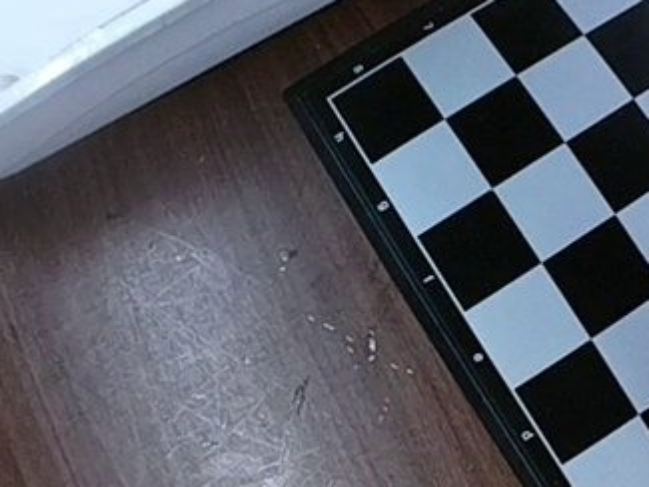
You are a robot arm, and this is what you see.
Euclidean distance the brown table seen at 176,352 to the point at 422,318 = 10.3 centimeters
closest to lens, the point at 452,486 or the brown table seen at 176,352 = The point at 452,486
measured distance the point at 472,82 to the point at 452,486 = 14.9 centimeters
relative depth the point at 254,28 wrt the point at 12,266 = -4.4 centimeters
